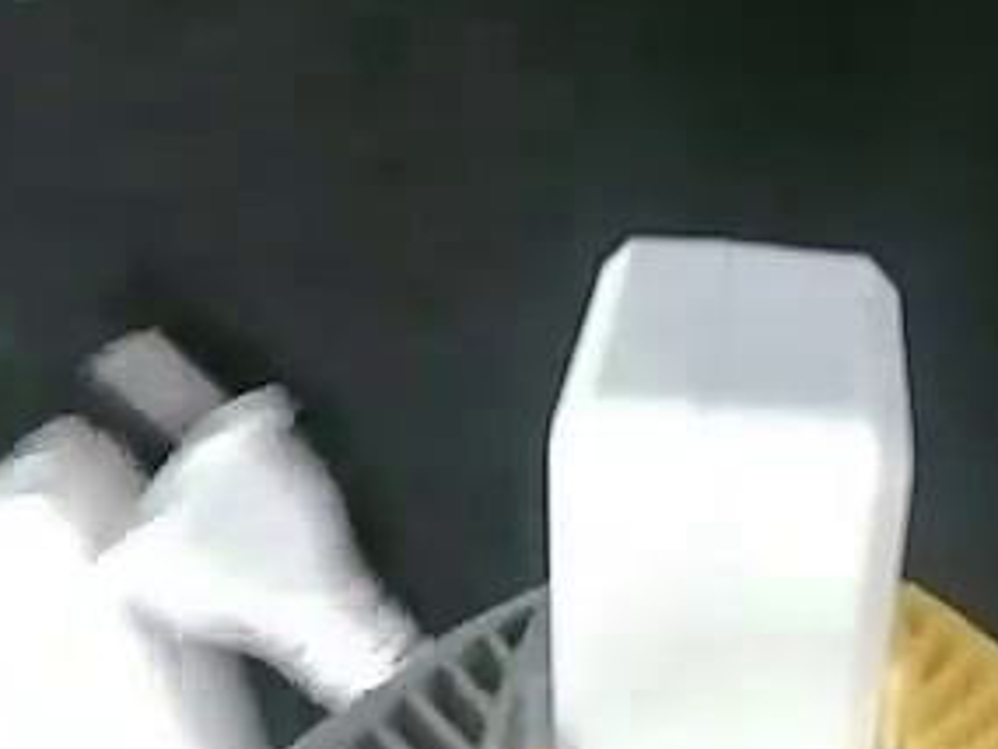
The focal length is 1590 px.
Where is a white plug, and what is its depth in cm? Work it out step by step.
Position in the image: (239, 558)
Edge pixels: (117, 587), (324, 470)
Size in pixels = √((324 − 117)² + (587 − 470)²) = 238 px
Physical size ≈ 2.6 cm
Depth = focal length × physical size ÷ size in pixels = 1590 × 2.6 ÷ 238 = 17.4 cm
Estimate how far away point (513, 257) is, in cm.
17.8
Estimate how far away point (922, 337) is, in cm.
18.0
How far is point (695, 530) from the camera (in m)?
0.105
